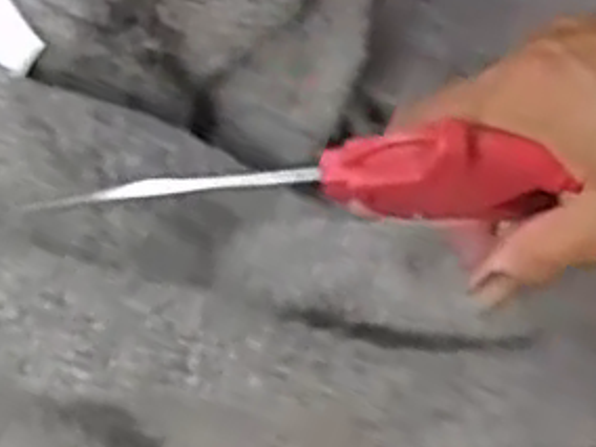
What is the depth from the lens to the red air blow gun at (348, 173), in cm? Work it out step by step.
Opposite edges: (32, 205), (554, 205)
Actual size across the line of sight: about 16.0 cm
Size in pixels = 554 - 32 = 522 px
Focal length: about 1270 px
Distance from the camera = focal length * actual size / size in pixels = 1270 * 16.0 / 522 = 38.9 cm
